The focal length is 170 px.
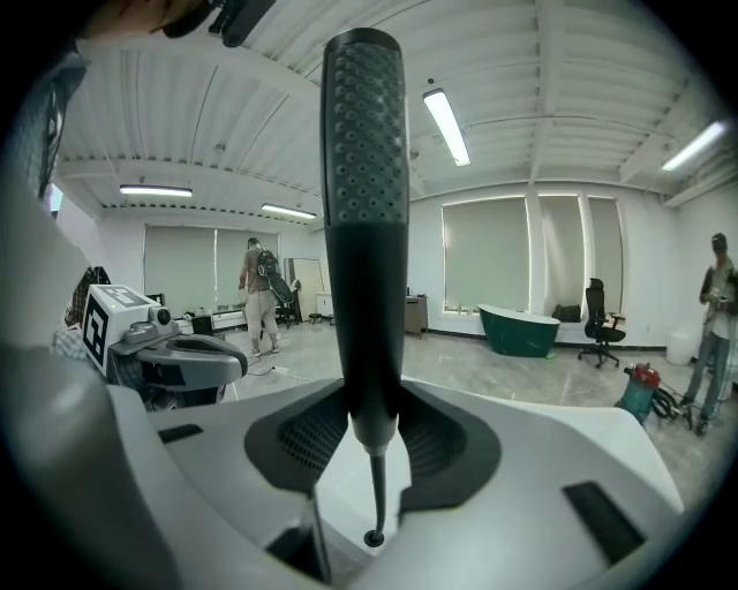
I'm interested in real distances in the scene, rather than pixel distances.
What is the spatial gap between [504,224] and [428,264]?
182.1 centimetres

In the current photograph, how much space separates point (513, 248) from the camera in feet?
9.130

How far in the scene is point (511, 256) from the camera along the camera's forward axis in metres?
2.829

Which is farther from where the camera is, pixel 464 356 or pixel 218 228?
pixel 218 228

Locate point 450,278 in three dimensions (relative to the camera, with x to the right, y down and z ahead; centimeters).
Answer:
(174.7, -32.8, 362.9)

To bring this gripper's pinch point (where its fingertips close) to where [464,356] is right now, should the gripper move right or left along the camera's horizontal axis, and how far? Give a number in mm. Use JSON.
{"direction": "right", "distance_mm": 1521}

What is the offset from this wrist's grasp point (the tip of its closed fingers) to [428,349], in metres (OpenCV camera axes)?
(1.031, 0.958, 2.833)

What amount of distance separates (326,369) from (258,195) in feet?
12.987

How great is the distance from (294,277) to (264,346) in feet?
8.511

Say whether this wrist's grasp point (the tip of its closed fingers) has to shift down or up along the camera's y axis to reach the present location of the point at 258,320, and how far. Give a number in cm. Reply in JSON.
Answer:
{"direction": "down", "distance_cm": 40.0}

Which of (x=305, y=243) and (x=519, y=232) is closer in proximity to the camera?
(x=519, y=232)

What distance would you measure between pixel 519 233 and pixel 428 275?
82.80 inches

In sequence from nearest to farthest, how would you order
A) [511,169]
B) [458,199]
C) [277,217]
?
[511,169] < [458,199] < [277,217]

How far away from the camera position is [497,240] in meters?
2.958

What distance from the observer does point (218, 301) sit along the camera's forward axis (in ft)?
12.976

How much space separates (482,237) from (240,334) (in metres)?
5.912

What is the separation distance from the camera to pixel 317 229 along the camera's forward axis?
5778 millimetres

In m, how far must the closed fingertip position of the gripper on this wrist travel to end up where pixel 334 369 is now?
2.486

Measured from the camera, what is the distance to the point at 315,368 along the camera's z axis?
2.323 metres

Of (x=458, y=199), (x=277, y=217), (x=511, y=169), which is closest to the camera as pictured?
(x=511, y=169)

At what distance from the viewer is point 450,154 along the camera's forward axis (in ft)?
7.372

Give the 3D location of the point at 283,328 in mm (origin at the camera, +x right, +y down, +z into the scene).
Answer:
(-2320, 949, 4270)

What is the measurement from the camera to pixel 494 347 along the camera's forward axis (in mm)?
2580

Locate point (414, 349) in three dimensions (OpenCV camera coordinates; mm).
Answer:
(779, 1013, 2978)

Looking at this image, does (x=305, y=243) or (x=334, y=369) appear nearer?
(x=334, y=369)

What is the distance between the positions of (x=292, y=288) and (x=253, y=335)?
7.832 ft

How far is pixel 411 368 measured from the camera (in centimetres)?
233.1
